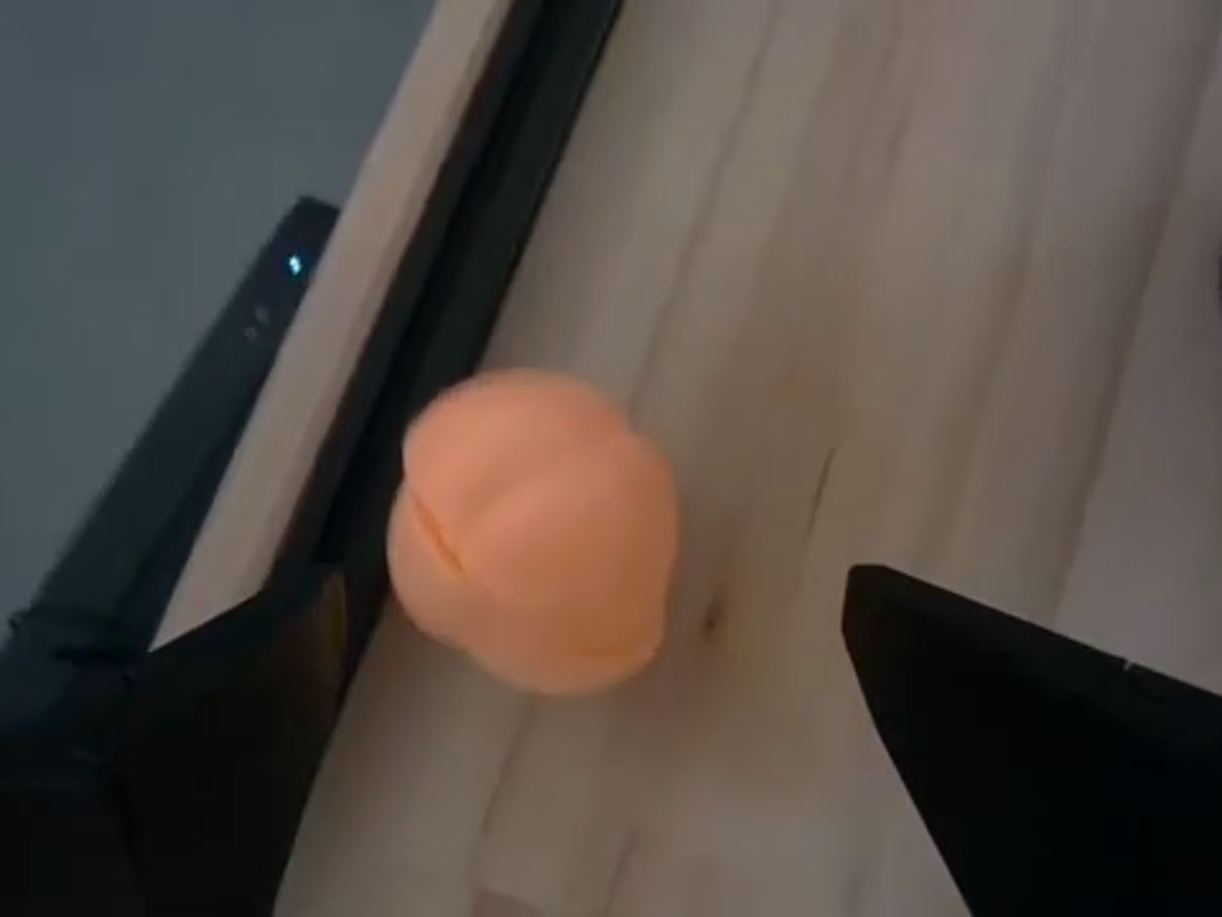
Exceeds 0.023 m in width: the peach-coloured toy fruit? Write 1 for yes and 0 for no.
1
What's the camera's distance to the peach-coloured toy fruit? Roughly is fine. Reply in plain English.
Around 0.13 m.
